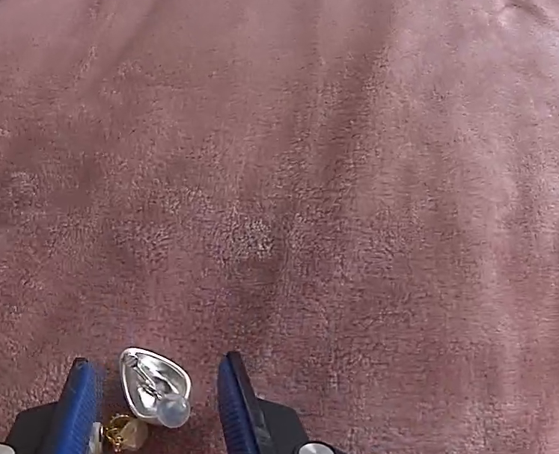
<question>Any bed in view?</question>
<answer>yep</answer>
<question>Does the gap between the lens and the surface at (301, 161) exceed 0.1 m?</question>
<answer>yep</answer>
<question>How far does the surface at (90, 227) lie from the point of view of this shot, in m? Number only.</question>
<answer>0.145</answer>
